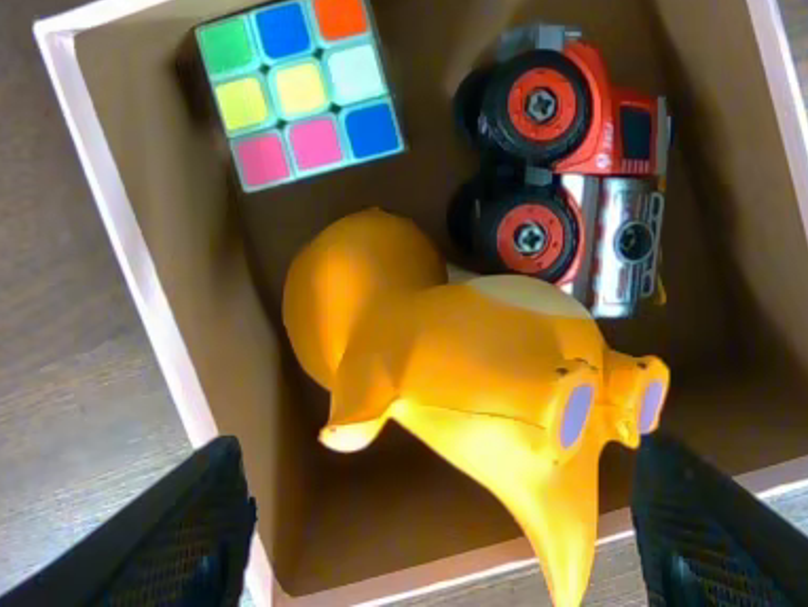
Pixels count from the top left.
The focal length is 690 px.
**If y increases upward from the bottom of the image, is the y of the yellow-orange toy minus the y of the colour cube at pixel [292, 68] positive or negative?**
Negative

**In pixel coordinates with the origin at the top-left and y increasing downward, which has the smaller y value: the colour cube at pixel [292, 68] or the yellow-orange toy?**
The colour cube

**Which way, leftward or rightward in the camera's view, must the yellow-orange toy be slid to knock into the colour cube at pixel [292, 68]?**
Leftward

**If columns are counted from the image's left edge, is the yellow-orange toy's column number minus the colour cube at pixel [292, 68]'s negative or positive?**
Positive

